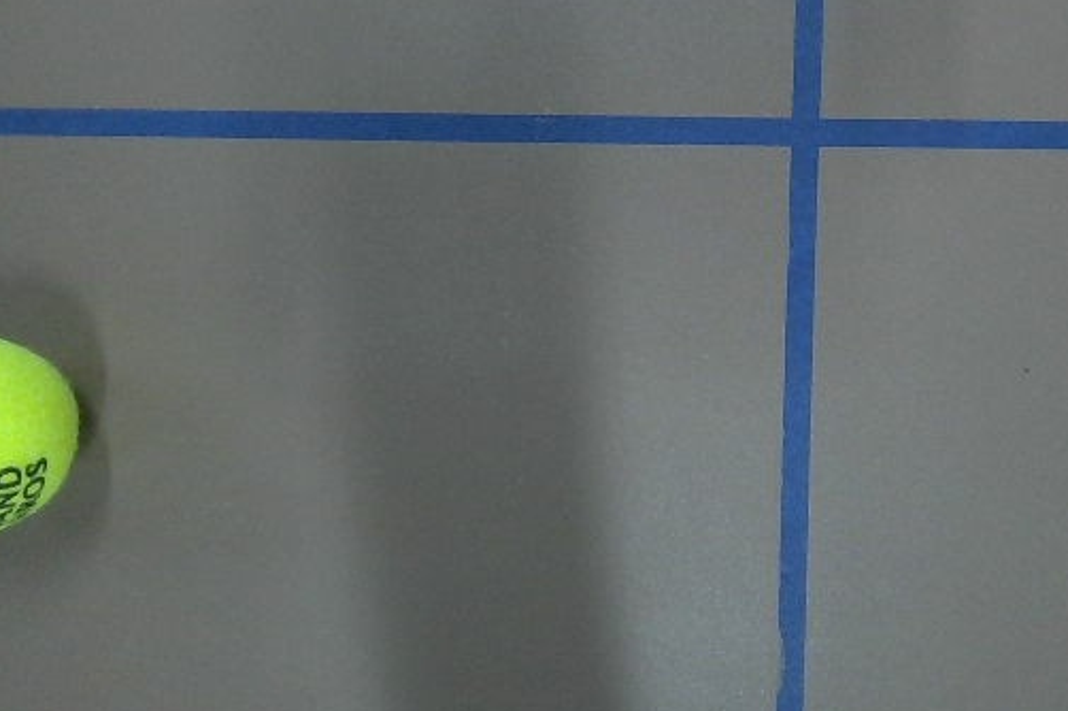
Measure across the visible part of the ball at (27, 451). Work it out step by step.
Actual span ≈ 5.6 cm
Endpoints: (27, 350), (27, 516)
Span in pixels = 516 - 350 = 166 px
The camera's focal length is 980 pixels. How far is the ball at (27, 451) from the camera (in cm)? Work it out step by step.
Distance from the camera = focal length * actual span / span in pixels = 980 * 5.6 / 166 = 33.1 cm
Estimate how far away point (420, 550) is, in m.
0.365
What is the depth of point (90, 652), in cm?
37.1
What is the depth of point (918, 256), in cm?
35.4
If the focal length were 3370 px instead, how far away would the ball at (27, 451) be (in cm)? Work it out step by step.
Distance from the camera = focal length * actual span / span in pixels = 3370 * 5.6 / 166 = 113.7 cm
